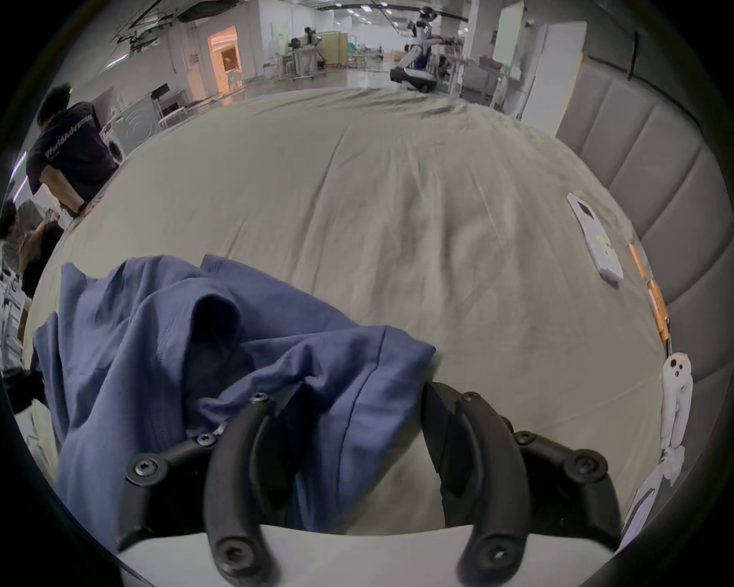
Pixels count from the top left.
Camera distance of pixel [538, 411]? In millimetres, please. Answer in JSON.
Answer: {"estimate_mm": 93}
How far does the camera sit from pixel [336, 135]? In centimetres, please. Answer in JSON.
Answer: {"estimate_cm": 22.8}
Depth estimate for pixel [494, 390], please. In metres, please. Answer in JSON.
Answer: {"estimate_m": 0.101}
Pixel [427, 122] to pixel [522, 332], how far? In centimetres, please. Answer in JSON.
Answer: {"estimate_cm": 34.5}
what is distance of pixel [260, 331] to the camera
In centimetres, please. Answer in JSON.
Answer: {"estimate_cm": 12.1}
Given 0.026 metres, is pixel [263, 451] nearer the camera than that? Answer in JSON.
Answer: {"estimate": false}
